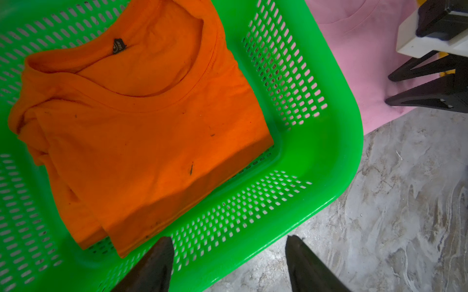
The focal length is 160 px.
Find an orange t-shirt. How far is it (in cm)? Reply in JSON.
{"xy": [141, 126], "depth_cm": 19.5}
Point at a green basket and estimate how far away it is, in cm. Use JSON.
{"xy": [328, 141], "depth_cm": 16.4}
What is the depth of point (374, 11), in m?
0.244
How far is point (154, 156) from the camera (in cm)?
19.4
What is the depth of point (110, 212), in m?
0.185
